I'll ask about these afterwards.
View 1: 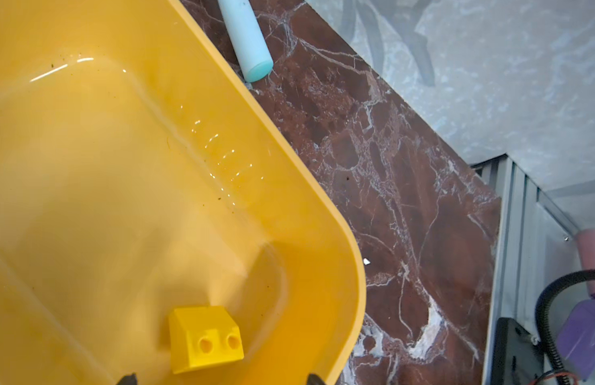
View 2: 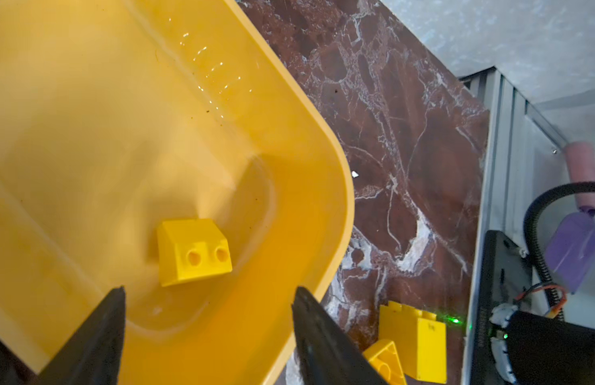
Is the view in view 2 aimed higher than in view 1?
no
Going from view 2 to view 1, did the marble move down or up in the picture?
down
